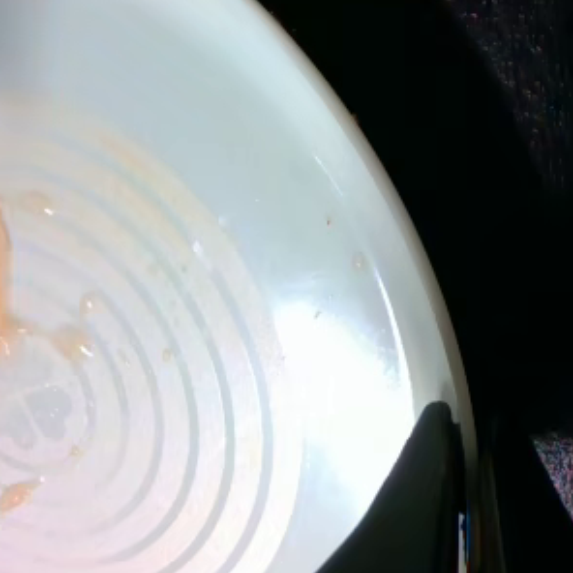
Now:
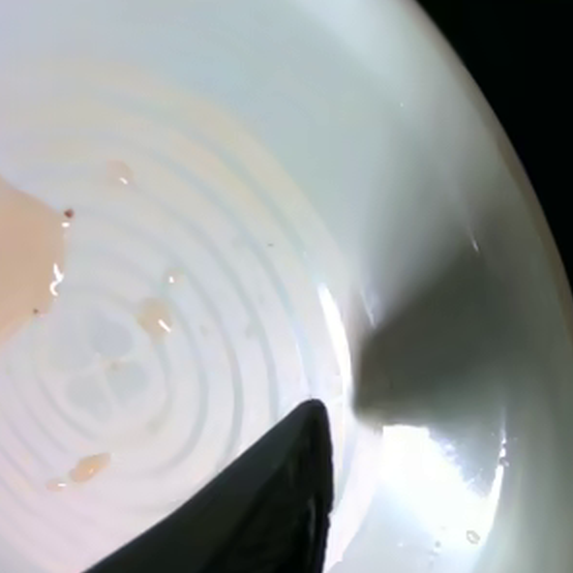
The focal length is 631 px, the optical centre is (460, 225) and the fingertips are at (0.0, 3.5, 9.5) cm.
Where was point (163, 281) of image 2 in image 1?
[81, 307]
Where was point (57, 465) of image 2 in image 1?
out of view
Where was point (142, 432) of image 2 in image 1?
[66, 457]
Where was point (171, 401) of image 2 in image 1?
[94, 424]
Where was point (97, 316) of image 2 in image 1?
[17, 345]
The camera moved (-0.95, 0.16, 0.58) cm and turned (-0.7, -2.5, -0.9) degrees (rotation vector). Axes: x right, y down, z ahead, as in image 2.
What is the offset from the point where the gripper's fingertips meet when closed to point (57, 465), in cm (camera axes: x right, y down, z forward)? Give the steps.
Match in image 1: out of view, so can't triangulate
Depth by eye ≈ 12.5 cm
Right of the camera = (x - centre x) × depth / focal length = (57 - 460) × 12.5 / 631 = -8.0 cm
Down from the camera = (y - centre y) × depth / focal length = (465 - 225) × 12.5 / 631 = 4.8 cm
Offset = (right, down, depth) - fingertips = (-8.0, 4.8, 12.5) - (0.0, 3.5, 9.5) = (-8.0, 1.3, 3.0) cm
Between the fingers? no
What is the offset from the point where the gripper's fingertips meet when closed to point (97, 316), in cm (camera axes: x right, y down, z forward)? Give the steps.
Match in image 1: (17, 345)
Lens distortion: too large to triangulate
Depth by eye ≈ 11.3 cm
Right of the camera = (x - centre x) × depth / focal length = (97 - 460) × 11.3 / 631 = -6.5 cm
Down from the camera = (y - centre y) × depth / focal length = (316 - 225) × 11.3 / 631 = 1.6 cm
Offset = (right, down, depth) - fingertips = (-6.5, 1.6, 11.3) - (0.0, 3.5, 9.5) = (-6.5, -1.9, 1.8) cm
Between the fingers? no
